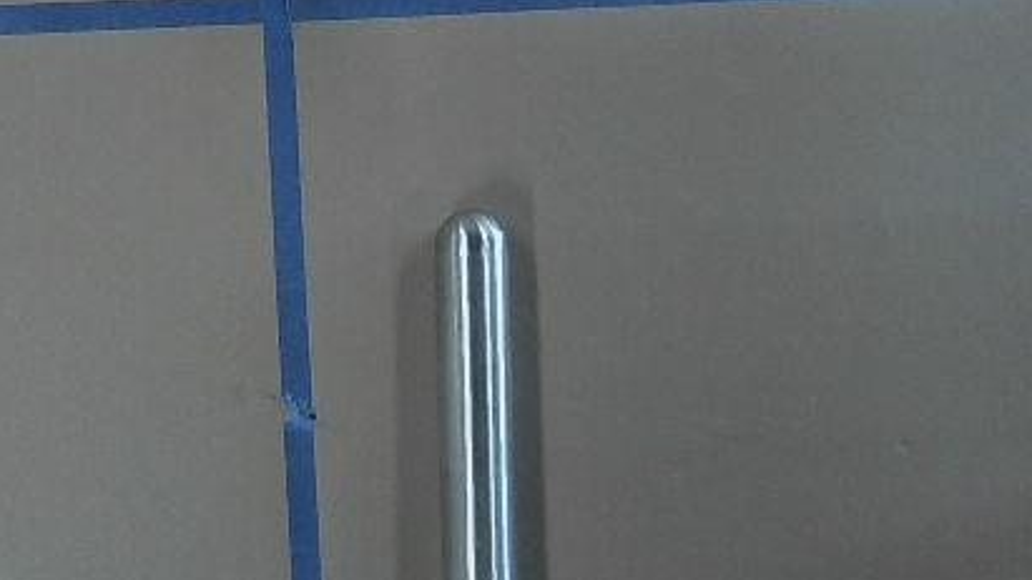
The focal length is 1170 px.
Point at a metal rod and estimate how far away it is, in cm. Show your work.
Pixel: (475, 345)
Edges: (444, 486), (512, 485)
Apparent span = √((512 − 444)² + (486 − 485)²) = 68 px
True span ≈ 2.2 cm
Depth = focal length × true span / apparent span = 1170 × 2.2 / 68 = 37.9 cm
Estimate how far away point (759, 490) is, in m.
0.397
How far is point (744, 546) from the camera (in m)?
0.396
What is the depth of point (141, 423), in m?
0.388
